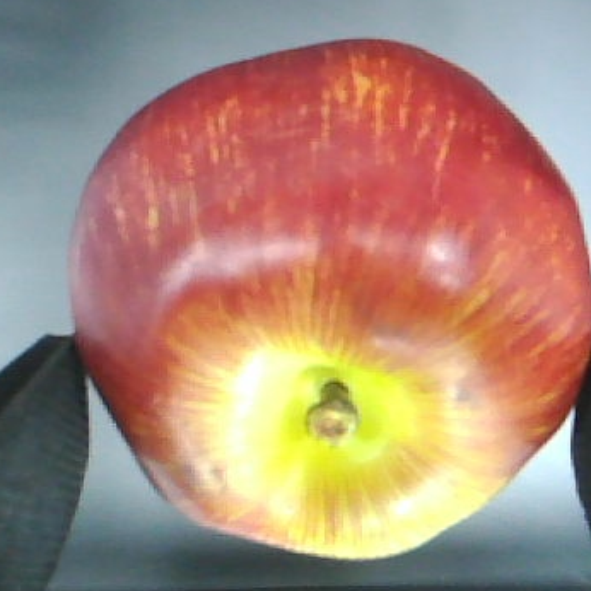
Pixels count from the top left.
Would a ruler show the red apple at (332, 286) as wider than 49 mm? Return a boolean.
true
